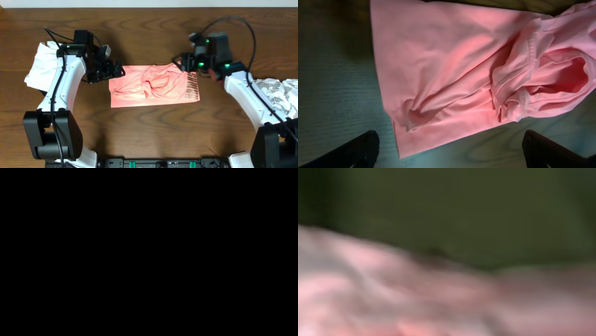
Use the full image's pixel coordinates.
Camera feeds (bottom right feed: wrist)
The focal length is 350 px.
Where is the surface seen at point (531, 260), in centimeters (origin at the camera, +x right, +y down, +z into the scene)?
(5.6, 0.6, 24.5)

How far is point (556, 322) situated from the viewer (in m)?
0.229

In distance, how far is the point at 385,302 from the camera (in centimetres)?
27.2

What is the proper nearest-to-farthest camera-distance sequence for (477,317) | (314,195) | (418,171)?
1. (477,317)
2. (418,171)
3. (314,195)

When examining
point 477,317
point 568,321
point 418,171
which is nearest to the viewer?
point 568,321

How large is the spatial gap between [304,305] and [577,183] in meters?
0.240

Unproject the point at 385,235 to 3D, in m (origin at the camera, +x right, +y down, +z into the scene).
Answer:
(-0.055, -0.015, 0.303)

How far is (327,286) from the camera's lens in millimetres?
297

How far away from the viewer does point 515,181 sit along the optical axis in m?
0.265

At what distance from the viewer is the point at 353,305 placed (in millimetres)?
280

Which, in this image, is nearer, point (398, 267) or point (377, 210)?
point (398, 267)

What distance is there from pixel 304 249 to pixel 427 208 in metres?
0.132

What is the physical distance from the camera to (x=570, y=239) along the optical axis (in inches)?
9.35

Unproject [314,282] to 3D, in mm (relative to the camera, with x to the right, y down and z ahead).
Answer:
(-122, 28, 304)

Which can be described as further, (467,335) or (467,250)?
(467,250)

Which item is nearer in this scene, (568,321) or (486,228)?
(568,321)

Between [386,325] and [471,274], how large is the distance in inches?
3.00

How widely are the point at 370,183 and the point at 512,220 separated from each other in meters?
0.144

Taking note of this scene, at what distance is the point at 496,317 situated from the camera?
0.244m

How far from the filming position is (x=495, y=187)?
270 mm

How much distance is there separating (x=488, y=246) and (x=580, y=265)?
0.062 meters

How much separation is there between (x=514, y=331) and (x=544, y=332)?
0.019 meters

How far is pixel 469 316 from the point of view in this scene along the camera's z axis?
25.0cm
